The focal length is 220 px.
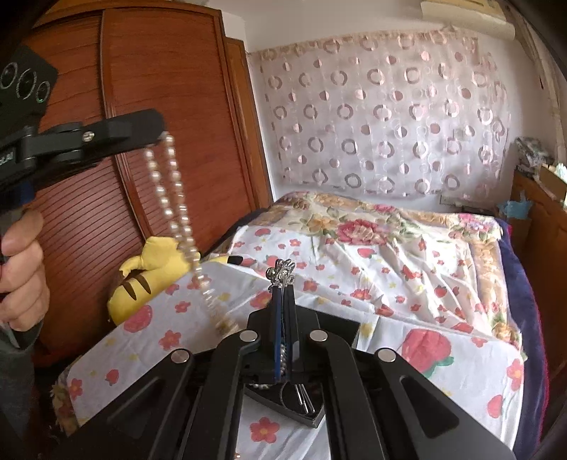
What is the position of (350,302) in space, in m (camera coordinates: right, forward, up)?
(0.177, 0.532, -0.165)

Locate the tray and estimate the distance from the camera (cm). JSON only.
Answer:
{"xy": [312, 418], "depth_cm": 14.4}

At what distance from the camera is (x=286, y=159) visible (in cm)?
213.9

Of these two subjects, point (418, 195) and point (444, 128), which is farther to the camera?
point (418, 195)

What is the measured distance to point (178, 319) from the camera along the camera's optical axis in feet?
1.15

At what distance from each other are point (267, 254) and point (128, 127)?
0.85 meters

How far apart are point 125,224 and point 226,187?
0.59m

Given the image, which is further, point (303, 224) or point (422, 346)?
point (303, 224)

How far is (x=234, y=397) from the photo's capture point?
0.167 ft

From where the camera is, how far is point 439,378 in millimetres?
177

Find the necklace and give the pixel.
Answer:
(177, 212)

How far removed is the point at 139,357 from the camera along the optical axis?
272 mm

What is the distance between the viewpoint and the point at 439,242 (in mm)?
807

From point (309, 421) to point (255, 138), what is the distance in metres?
2.24

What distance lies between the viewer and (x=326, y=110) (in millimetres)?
1667

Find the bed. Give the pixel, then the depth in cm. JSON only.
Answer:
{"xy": [390, 283], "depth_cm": 67.6}

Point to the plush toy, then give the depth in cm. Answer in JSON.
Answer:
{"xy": [149, 280], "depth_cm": 63.0}

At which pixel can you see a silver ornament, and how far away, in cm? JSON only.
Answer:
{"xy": [282, 273], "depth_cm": 12.9}

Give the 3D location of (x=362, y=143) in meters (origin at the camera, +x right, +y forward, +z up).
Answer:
(0.698, 1.680, 0.828)

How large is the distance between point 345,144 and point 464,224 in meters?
1.25

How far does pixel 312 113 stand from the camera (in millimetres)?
1746

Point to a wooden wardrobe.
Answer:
(160,106)

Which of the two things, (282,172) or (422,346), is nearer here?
(422,346)
